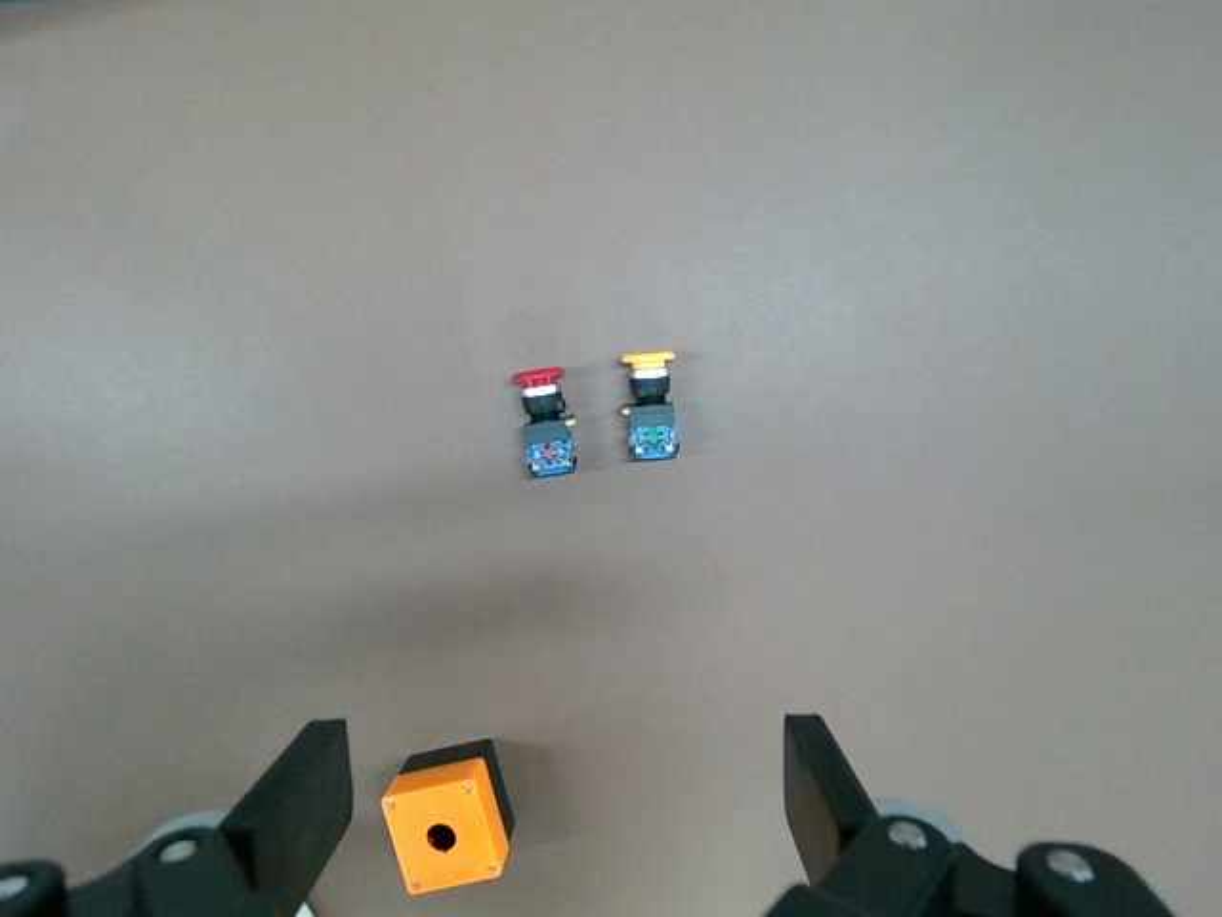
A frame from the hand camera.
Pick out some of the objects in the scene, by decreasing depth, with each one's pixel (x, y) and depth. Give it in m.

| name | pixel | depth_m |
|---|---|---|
| blue toy figure | [548, 446] | 0.532 |
| orange and black box | [449, 816] | 0.531 |
| blue toy figure | [653, 432] | 0.528 |

